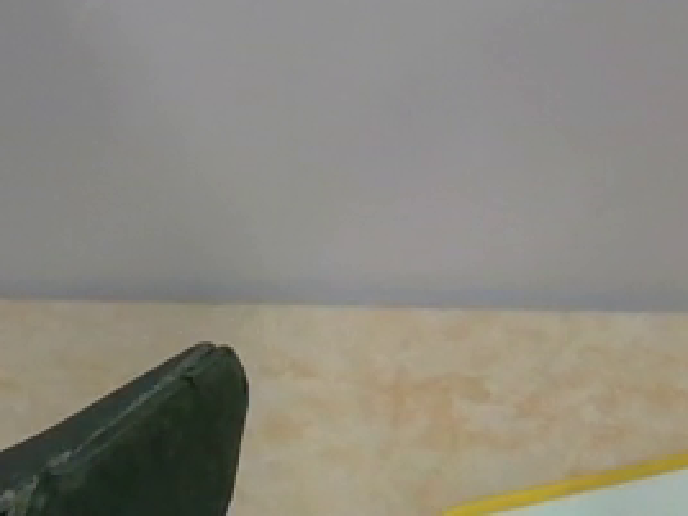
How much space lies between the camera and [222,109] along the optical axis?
748 millimetres

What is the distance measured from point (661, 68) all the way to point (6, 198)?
44.8 cm

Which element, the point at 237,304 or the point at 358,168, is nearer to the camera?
the point at 358,168

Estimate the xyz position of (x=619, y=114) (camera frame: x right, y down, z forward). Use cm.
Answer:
(19.1, -10.0, 74.9)

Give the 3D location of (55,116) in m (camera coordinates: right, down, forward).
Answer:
(-0.178, -0.091, 0.751)

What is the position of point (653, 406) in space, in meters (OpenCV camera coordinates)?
(0.229, 0.110, 0.798)

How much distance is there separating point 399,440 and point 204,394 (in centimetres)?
64.5

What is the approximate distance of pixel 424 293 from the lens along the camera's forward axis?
0.865 meters

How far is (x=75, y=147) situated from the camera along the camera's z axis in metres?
0.768

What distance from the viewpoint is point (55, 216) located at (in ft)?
2.657

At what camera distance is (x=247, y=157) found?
2.544 ft

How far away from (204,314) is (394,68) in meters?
0.244

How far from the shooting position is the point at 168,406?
12.6 centimetres

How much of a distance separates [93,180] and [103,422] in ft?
2.254

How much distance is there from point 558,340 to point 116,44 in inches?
14.99

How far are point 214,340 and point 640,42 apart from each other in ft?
1.210

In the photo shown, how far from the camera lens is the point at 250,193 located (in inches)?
31.35

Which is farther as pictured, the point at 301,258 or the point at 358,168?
the point at 301,258

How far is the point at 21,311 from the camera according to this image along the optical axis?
33.19 inches

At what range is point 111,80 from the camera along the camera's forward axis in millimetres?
733
